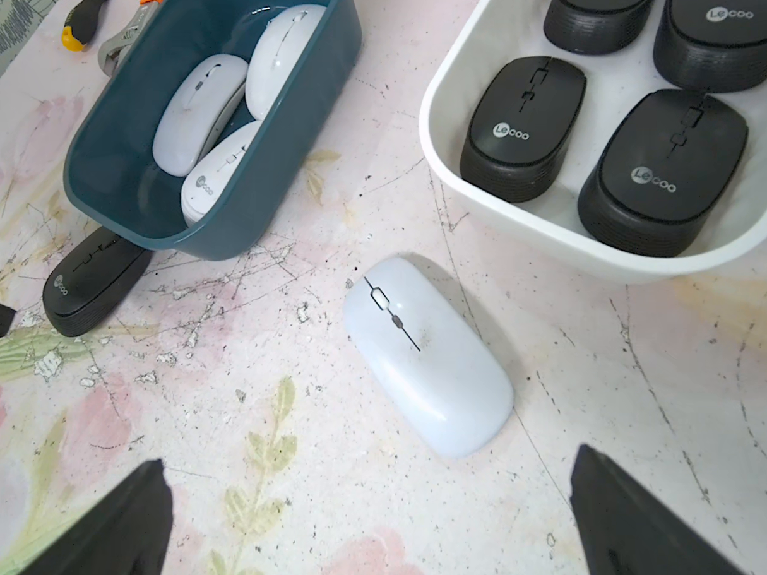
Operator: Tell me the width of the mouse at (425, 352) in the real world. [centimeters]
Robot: Maybe 5.7 centimeters.
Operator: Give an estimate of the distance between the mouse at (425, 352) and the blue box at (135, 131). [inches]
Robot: About 11.5 inches apart.
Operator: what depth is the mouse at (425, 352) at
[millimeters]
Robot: The camera is 228 millimeters from the mouse at (425, 352).
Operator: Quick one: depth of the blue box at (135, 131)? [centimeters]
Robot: 35.2 centimeters or so.
